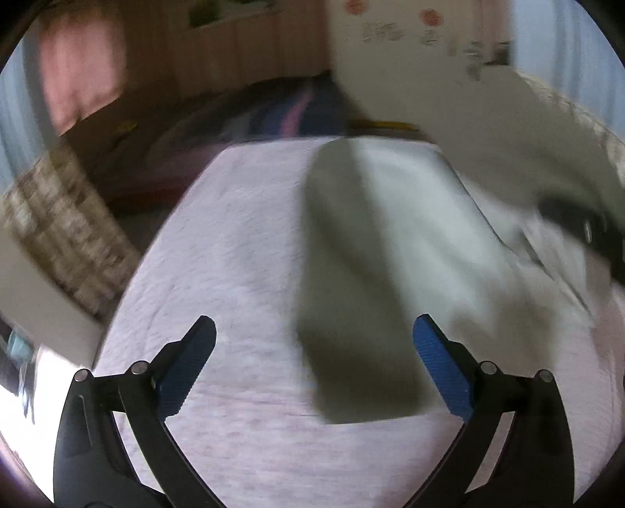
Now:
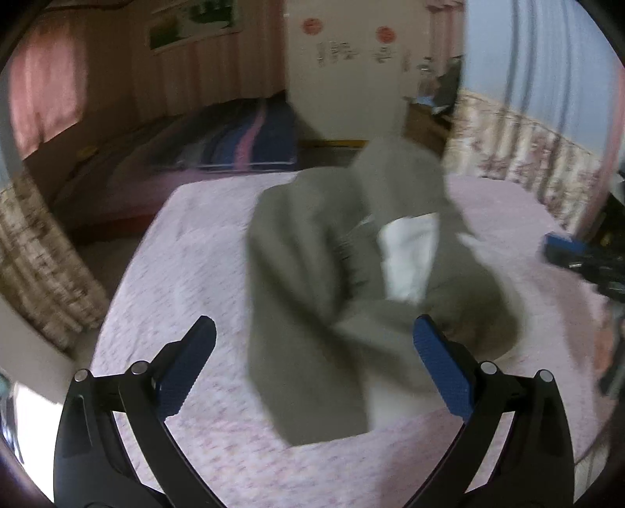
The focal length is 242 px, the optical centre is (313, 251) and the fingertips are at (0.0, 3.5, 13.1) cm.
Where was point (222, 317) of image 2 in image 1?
[263, 274]
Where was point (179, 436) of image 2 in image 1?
[198, 405]
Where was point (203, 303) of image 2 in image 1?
[244, 258]
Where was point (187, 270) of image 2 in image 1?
[229, 226]
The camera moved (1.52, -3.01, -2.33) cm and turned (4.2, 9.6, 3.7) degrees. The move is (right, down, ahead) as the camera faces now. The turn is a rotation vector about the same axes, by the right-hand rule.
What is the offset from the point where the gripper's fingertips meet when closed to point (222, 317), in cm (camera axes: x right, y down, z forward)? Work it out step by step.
Match in image 1: (263, 274)
Lens distortion: too large to triangulate
Estimated depth ~ 25.5 cm
Right of the camera ~ -10.4 cm
Down from the camera ~ 7.6 cm
From the fingertips = (right, down, depth) - fingertips = (-10.4, 7.6, 25.5) - (0.0, 3.5, 13.1) = (-10.4, 4.1, 12.4) cm
Between the fingers? no
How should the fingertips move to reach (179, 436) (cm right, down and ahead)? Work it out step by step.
Match in image 1: (198, 405)
Lens distortion: too large to triangulate
Estimated depth ~ 15.2 cm
Right of the camera ~ -12.7 cm
Down from the camera ~ 17.7 cm
From the fingertips = (right, down, depth) - fingertips = (-12.7, 17.7, 15.2) - (0.0, 3.5, 13.1) = (-12.7, 14.2, 2.1) cm
Between the fingers? no
